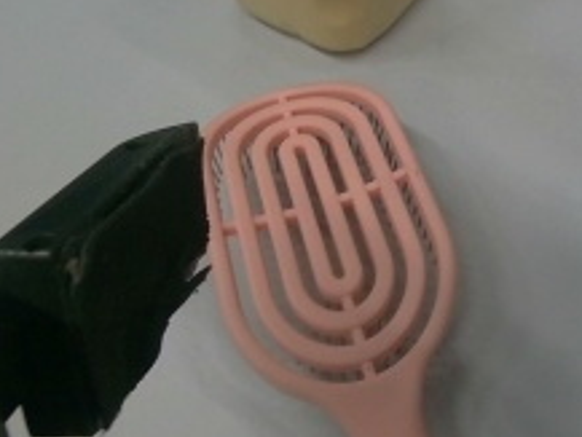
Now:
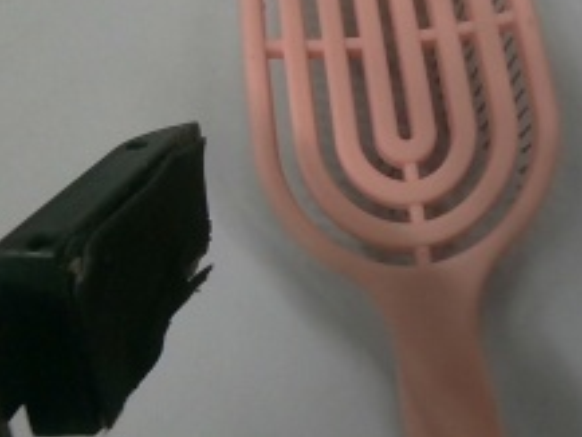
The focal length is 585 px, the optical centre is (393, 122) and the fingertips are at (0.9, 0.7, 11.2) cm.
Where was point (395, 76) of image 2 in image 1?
[324, 231]
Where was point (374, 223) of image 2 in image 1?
[323, 349]
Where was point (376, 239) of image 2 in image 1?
[327, 362]
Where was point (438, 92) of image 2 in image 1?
[359, 238]
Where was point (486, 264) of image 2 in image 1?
[420, 367]
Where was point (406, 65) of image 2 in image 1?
[331, 222]
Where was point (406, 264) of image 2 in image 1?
[354, 379]
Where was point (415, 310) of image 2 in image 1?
[367, 417]
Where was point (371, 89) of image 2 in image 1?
[307, 245]
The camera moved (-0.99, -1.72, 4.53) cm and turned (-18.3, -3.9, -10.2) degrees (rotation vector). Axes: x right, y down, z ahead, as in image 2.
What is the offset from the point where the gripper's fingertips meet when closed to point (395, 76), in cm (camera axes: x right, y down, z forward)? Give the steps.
Same point in image 1: (324, 231)
Lens distortion: small
With the camera's turn undone = (324, 231) rotated by (18.3, 3.9, 10.2) degrees = (363, 33)
Shift in y = 33 - 76 = -43 px
Pixels from centre = 33 - 122 = -89 px
Depth = (focal length * move down - pixels from centre * move ahead) / shift = (585 * (-1.72) - (-89) * 4.53) / (-43) = (-1006.2 - (-403.17)) / (-43) = -603.03 / (-43) = 14.0 cm
Right of the camera = (x - centre x) * depth / focal length = (395 - 393) * 14.0 / 585 = 0.0 cm
Down from the camera = (y - centre y) * depth / focal length = (76 - 122) * 14.0 / 585 = -1.1 cm
From the fingertips = (right, down, depth) - fingertips = (0.0, -1.1, 14.0) - (0.9, 0.7, 11.2) = (-0.9, -1.8, 2.8) cm
Is that point where the fingertips would close? no
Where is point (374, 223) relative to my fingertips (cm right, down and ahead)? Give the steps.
Same point in image 1: (323, 349)
Lens distortion: small
With the camera's turn undone = (323, 349) rotated by (18.3, 3.9, 10.2) degrees = (346, 141)
Shift in y = 141 - 223 = -82 px
Pixels from centre = 141 - 122 = 19 px
Depth = (focal length * move down - pixels from centre * move ahead) / shift = (585 * (-1.72) - 19 * 4.53) / (-82) = (-1006.2 - 86.07) / (-82) = -1092.27 / (-82) = 13.3 cm
Right of the camera = (x - centre x) * depth / focal length = (374 - 393) * 13.3 / 585 = -0.4 cm
Down from the camera = (y - centre y) * depth / focal length = (223 - 122) * 13.3 / 585 = 2.3 cm
From the fingertips = (right, down, depth) - fingertips = (-0.4, 2.3, 13.3) - (0.9, 0.7, 11.2) = (-1.3, 1.6, 2.1) cm
Is that point where the fingertips would close? no
